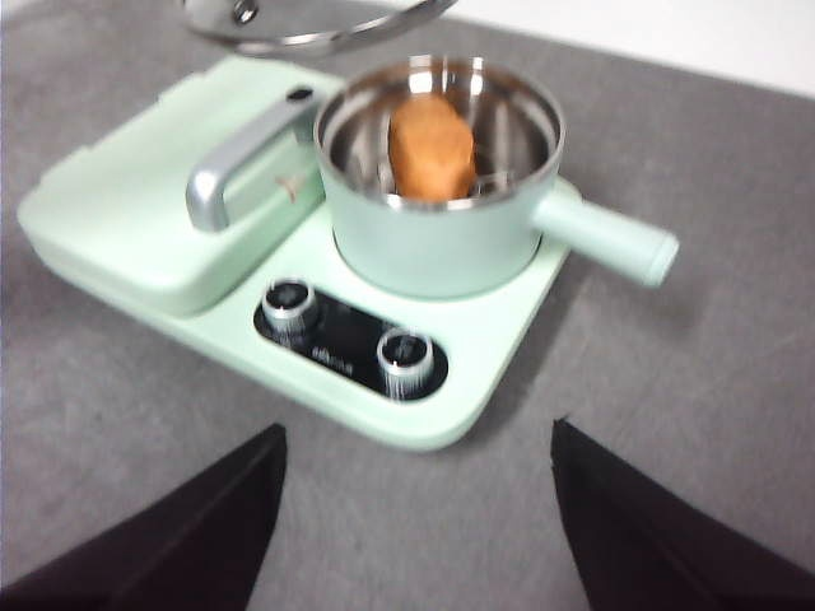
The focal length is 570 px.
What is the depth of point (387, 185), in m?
0.401
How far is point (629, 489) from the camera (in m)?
0.091
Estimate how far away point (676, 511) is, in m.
0.084
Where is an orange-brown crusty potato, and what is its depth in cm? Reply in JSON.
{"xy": [431, 145], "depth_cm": 35.0}
